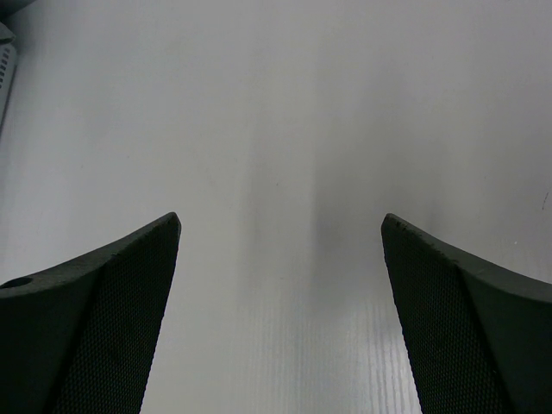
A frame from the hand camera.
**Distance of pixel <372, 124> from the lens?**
Close to 30.1 cm.

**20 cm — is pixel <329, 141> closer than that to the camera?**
no

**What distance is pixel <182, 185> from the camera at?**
About 37.9 cm from the camera.

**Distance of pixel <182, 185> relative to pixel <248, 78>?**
They're about 14.1 cm apart.

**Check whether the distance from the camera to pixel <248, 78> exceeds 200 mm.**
yes

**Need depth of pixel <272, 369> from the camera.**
27.6 cm, roughly.

